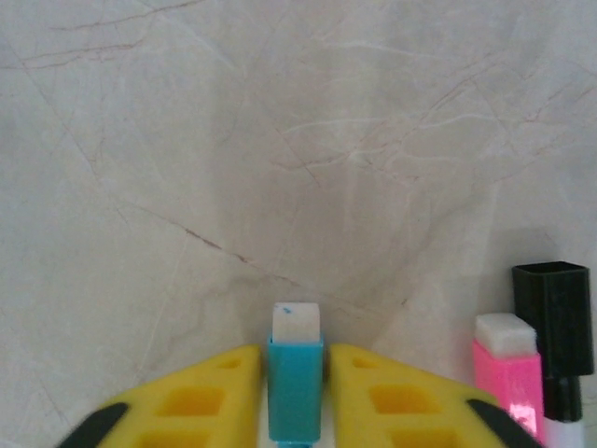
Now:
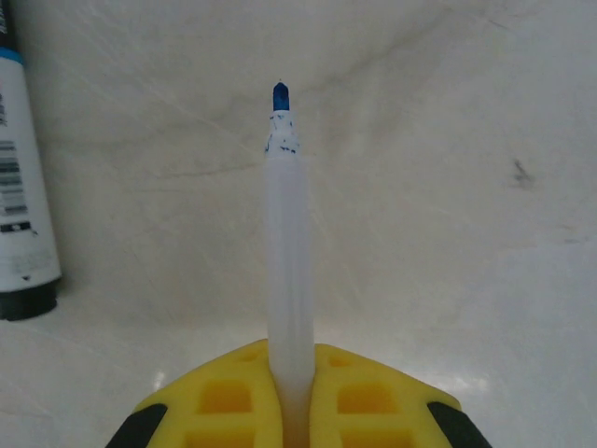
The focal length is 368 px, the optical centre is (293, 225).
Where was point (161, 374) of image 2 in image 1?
out of view
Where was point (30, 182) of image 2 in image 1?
out of view
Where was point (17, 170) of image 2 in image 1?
out of view
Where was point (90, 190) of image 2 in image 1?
out of view
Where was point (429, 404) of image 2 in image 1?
on the gripper
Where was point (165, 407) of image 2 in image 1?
on the gripper
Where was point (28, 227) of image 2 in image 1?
out of view
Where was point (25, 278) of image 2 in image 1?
out of view
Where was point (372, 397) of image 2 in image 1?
on the gripper
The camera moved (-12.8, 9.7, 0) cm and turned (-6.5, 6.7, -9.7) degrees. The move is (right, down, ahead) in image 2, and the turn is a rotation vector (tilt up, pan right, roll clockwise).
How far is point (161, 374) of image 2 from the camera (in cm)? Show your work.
Match in image 1: out of view, so can't triangulate
Estimated depth ≈ 11.2 cm
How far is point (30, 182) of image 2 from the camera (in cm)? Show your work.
Match in image 1: out of view, so can't triangulate
Estimated depth ≈ 8.8 cm
